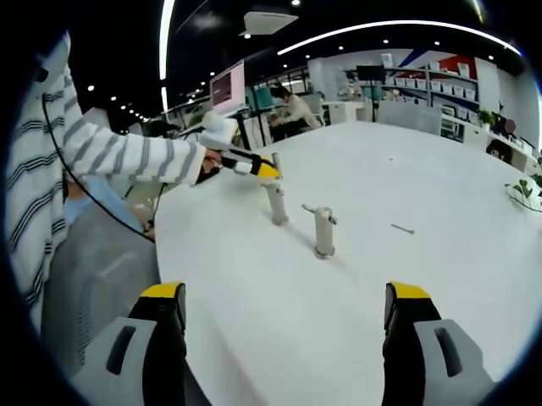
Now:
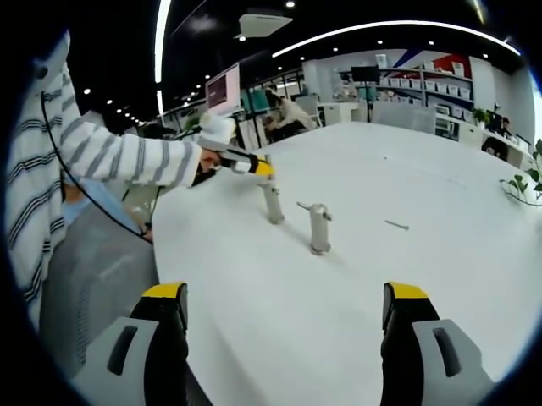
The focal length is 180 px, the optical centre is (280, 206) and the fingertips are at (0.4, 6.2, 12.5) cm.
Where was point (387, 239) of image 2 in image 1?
[391, 243]
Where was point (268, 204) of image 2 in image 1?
[271, 205]
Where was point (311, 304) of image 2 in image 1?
[314, 308]
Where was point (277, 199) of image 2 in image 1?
[281, 200]
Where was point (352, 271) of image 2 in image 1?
[356, 274]
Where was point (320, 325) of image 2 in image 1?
[323, 328]
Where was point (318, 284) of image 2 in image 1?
[321, 287]
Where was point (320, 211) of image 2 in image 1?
[325, 214]
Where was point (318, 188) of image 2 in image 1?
[323, 188]
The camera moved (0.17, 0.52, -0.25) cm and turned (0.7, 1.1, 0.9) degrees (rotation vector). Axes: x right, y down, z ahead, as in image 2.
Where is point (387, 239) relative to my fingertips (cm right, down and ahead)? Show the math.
Same point in image 1: (391, 243)
Lens distortion: too large to triangulate
Depth ≈ 21.1 cm
Right of the camera ≈ 14.6 cm
Down from the camera ≈ 4.5 cm
Offset = (right, down, depth) - fingertips = (14.6, 4.5, 21.1) - (0.4, 6.2, 12.5) = (14.2, -1.7, 8.6) cm
Between the fingers? no
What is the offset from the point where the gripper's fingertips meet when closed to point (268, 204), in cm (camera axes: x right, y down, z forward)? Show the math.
Same point in image 1: (271, 205)
Lens distortion: small
Without the rotation = (271, 205) rotated by (-0.7, -1.1, -0.9) degrees = (268, 207)
Parallax in y = 207 - 204 = 3 px, too small to triangulate
Depth ≈ 27.3 cm
Right of the camera = (x - centre x) × depth / focal length = (268 - 280) × 27.3 / 180 = -1.8 cm
Down from the camera = (y - centre y) × depth / focal length = (204 - 206) × 27.3 / 180 = -0.3 cm
Offset = (right, down, depth) - fingertips = (-1.8, -0.3, 27.3) - (0.4, 6.2, 12.5) = (-2.2, -6.5, 14.8) cm
Between the fingers? no
